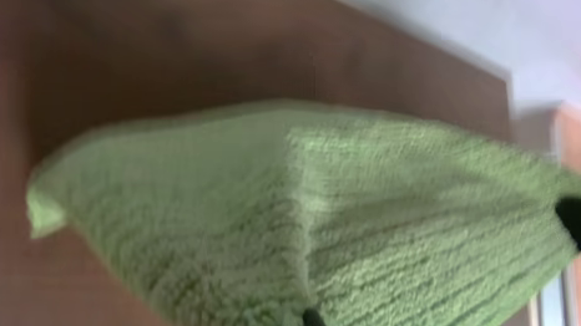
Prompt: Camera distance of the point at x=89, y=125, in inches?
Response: Roughly 11.5 in from the viewpoint.

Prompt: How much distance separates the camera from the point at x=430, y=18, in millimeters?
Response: Roughly 631 mm.

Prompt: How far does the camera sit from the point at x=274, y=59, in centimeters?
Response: Somewhere near 42.2 cm.

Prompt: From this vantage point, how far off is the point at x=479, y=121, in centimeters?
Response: It's about 75.2 cm away.

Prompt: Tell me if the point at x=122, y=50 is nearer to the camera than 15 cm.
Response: no

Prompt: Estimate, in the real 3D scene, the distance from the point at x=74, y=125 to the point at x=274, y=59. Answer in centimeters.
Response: Roughly 20.9 cm.

